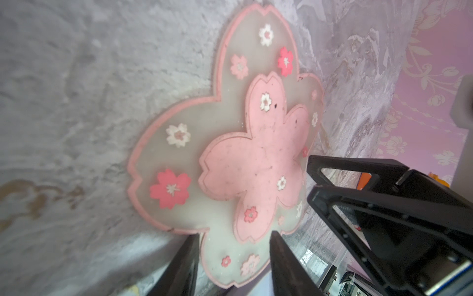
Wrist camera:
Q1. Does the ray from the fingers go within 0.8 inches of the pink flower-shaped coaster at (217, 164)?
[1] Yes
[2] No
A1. [2]

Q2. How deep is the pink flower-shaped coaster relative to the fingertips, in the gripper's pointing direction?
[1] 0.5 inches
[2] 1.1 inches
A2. [1]

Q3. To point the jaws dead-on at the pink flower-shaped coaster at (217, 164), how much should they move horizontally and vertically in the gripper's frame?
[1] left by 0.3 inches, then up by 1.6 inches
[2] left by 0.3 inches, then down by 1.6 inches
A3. [1]

